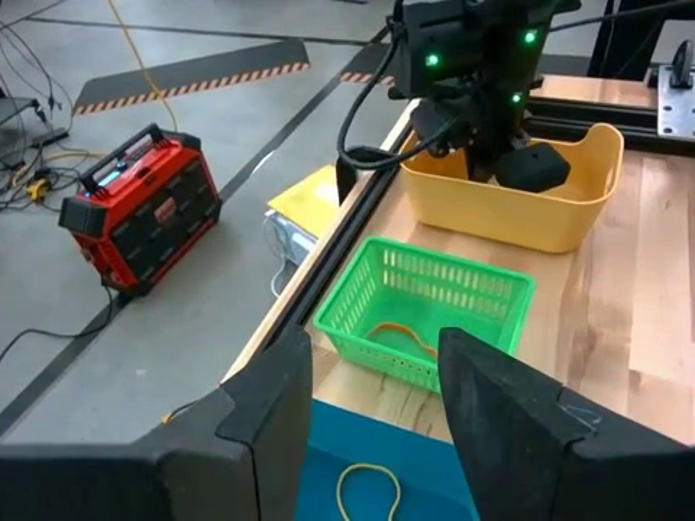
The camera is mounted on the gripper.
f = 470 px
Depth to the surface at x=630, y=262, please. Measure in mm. 458 mm
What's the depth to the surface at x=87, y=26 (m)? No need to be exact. 3.79 m
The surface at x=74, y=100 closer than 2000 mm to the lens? nope
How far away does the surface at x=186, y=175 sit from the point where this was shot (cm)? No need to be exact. 163 cm
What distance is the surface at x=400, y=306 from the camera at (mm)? 445 mm
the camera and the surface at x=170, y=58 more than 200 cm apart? yep
